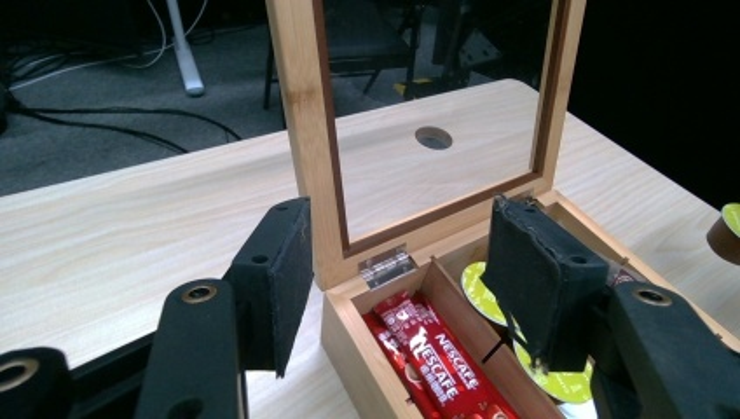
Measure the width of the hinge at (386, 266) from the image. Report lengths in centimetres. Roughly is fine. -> approximately 2 centimeters
